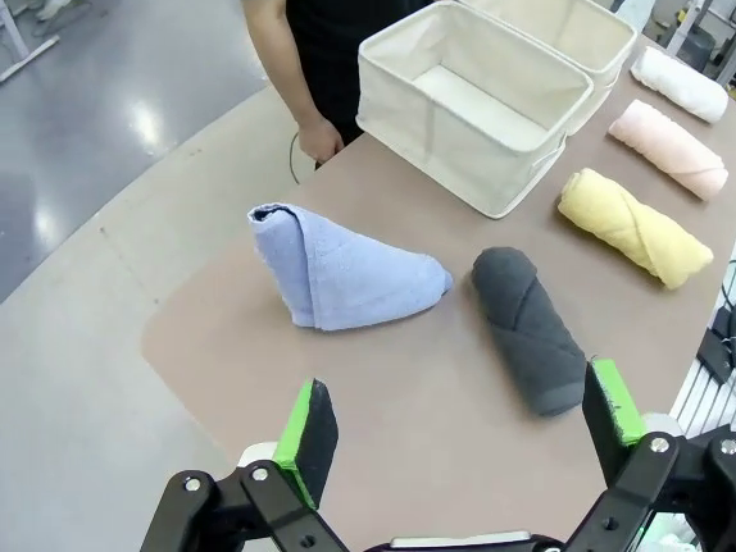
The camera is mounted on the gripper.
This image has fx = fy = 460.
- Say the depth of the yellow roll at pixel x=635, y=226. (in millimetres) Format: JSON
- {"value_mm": 584}
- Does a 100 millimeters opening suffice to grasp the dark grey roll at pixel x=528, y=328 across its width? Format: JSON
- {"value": true}
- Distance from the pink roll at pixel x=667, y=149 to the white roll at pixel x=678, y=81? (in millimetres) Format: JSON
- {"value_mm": 225}
